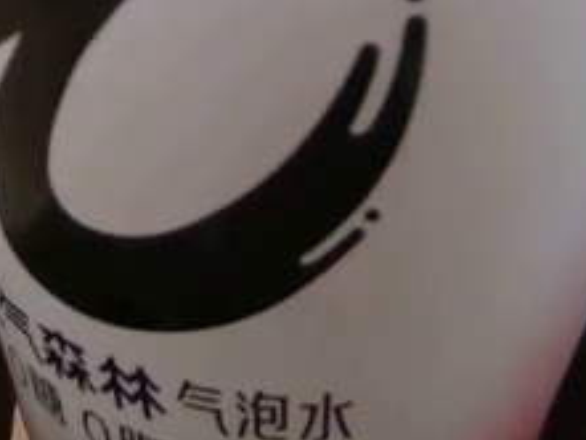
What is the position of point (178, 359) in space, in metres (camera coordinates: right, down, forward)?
(-0.009, 0.011, 0.069)

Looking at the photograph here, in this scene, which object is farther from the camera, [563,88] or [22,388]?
[22,388]

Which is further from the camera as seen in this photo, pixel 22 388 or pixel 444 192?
pixel 22 388

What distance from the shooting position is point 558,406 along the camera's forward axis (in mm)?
96

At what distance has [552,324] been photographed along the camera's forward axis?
7.6cm

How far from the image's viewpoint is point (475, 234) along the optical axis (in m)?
0.064

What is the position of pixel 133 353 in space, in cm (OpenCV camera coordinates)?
(-1.3, 1.1, 7.0)

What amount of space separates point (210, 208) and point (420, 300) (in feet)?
0.058

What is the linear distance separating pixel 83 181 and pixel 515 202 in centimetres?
3.1

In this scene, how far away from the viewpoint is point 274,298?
0.065m

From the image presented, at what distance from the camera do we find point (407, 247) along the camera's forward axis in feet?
0.207

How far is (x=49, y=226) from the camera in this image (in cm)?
6.4

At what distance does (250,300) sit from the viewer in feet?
0.213

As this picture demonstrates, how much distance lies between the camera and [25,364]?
7.8 cm

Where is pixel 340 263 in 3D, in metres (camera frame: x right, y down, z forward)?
(0.003, 0.003, 0.063)

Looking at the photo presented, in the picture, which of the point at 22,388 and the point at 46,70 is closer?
the point at 46,70

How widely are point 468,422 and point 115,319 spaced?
0.032m

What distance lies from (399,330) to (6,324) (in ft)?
0.114

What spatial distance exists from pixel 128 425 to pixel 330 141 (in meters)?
0.034

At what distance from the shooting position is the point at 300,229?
0.200 ft
